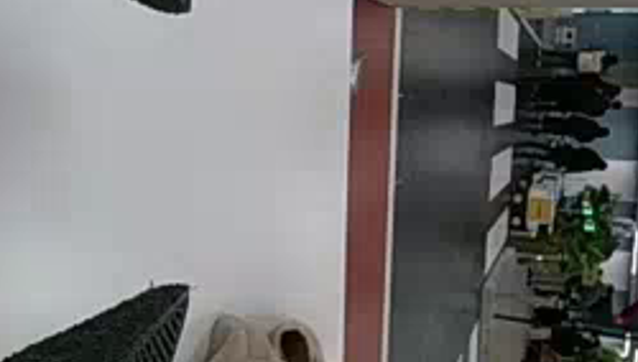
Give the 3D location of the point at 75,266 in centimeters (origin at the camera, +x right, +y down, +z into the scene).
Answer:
(-11.7, 4.1, 29.6)

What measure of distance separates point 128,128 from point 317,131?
0.730 ft

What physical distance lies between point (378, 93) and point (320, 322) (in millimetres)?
2454

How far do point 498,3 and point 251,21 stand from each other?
8.083 feet

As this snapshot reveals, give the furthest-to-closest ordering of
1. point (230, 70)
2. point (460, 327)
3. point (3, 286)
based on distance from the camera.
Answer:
point (460, 327) → point (230, 70) → point (3, 286)

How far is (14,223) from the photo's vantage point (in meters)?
0.265

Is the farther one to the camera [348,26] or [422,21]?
[422,21]

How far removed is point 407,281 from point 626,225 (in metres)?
5.752

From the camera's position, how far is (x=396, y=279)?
135.87 inches

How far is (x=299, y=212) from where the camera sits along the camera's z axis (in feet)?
1.636

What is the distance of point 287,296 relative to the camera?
0.492 meters

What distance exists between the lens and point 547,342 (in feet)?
28.328

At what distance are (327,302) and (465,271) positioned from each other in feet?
16.999

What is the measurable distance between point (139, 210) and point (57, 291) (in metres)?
0.060

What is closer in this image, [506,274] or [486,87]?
[486,87]

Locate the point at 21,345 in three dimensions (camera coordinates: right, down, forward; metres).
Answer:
(-0.131, 0.073, 0.275)

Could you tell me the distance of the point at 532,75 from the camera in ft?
25.618

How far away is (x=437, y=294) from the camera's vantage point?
4.444m

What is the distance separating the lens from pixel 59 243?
286 millimetres

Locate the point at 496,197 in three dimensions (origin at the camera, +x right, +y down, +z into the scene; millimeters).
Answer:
(2265, 216, 6835)

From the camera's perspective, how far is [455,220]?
4813mm

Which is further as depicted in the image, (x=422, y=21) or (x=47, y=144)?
(x=422, y=21)

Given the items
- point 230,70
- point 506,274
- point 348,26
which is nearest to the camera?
point 230,70
